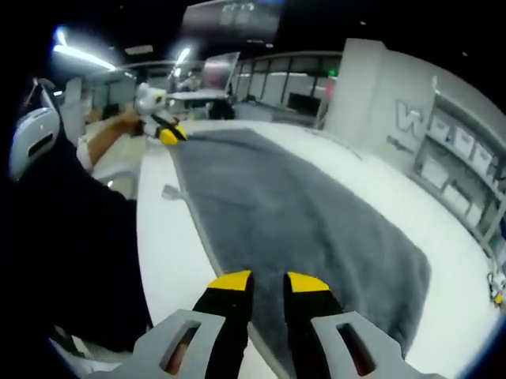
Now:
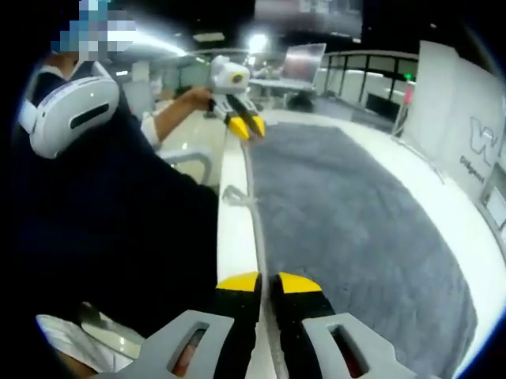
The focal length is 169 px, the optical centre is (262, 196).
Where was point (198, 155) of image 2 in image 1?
[125, 173]
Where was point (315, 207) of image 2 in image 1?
[213, 193]
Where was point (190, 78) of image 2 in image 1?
[117, 95]
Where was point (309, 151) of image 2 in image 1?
[214, 153]
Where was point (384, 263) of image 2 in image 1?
[278, 226]
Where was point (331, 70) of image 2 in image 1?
[254, 75]
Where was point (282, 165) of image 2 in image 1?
[188, 167]
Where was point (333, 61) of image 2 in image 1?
[256, 66]
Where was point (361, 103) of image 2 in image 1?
[283, 103]
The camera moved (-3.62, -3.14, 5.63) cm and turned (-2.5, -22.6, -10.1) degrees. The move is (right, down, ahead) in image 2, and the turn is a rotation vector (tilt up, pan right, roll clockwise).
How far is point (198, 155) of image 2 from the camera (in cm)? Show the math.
Same point in image 1: (125, 173)
Lens distortion: too large to triangulate
Depth by eye ~ 45.5 cm
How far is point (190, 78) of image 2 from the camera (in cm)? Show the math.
Same point in image 1: (117, 95)
Lens distortion: too large to triangulate
Depth by eye ~ 345.0 cm
